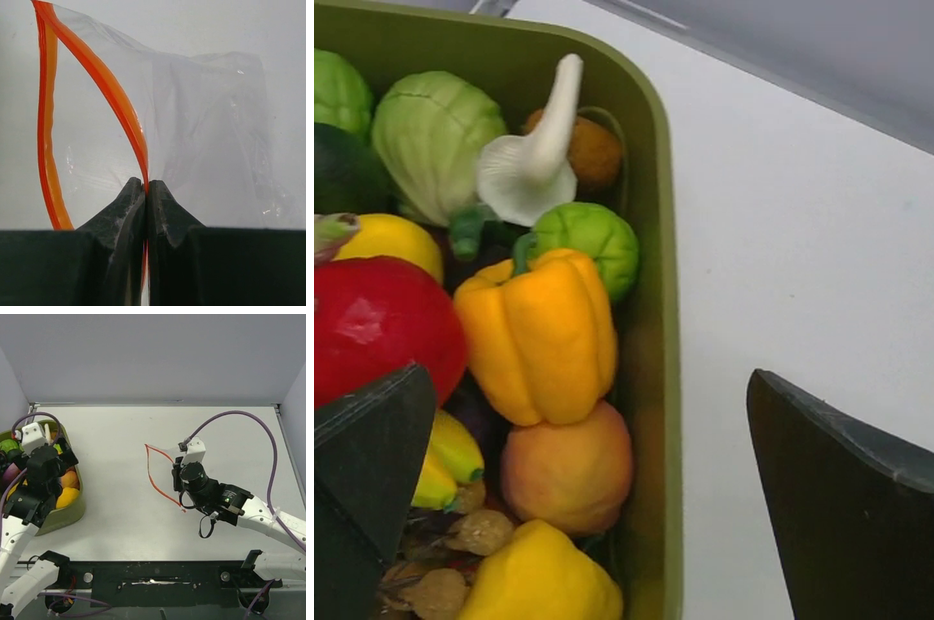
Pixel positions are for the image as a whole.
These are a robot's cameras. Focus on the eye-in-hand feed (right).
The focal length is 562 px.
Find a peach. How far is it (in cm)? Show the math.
Position in the image: (568, 471)
Opposite edges: (504, 495), (633, 457)
Apparent size = √((633 − 504)² + (495 − 457)²) = 134 px
Real size ≈ 6.9 cm
Distance = focal length × real size / apparent size = 562 × 6.9 / 134 = 28.9 cm
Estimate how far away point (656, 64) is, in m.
0.567
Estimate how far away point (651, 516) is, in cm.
25.6
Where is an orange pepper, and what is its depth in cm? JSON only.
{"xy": [542, 330], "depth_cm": 24.7}
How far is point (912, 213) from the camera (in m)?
0.538
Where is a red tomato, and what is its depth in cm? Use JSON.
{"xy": [368, 330], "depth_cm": 20.3}
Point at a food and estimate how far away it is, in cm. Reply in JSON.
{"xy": [438, 322], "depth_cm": 22.2}
